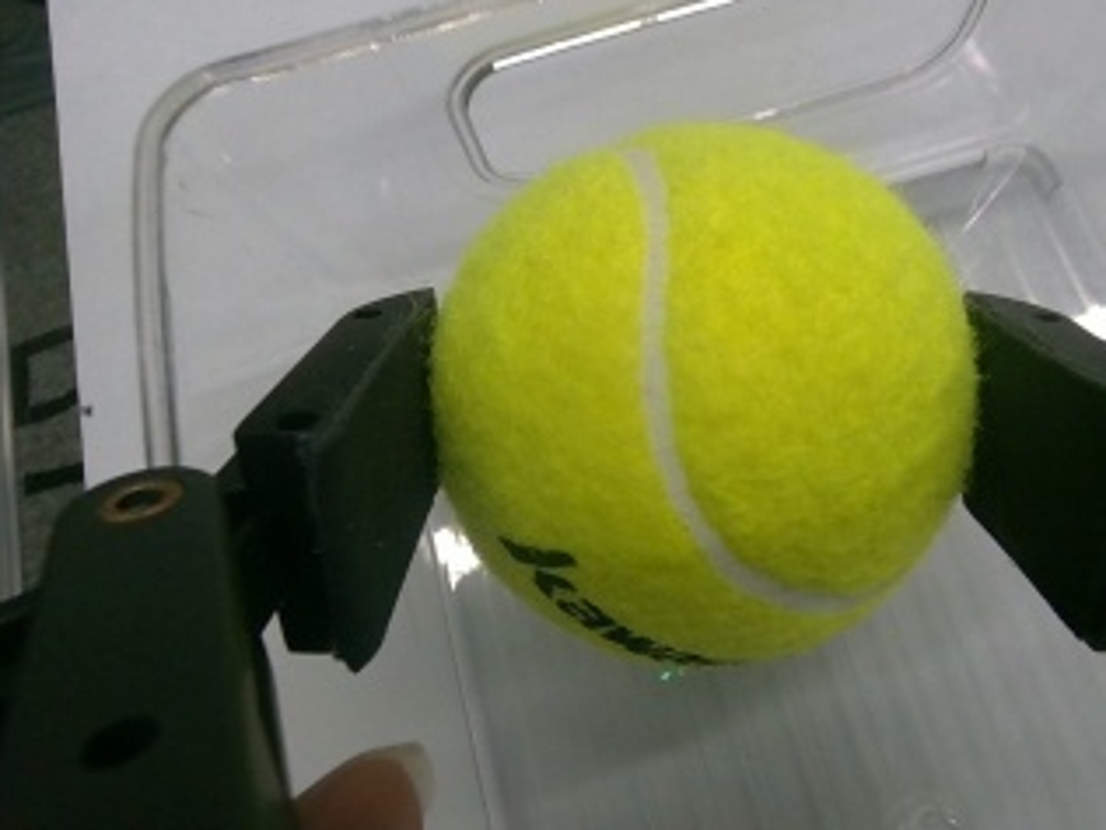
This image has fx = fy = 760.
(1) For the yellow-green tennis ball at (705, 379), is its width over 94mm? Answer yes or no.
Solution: no
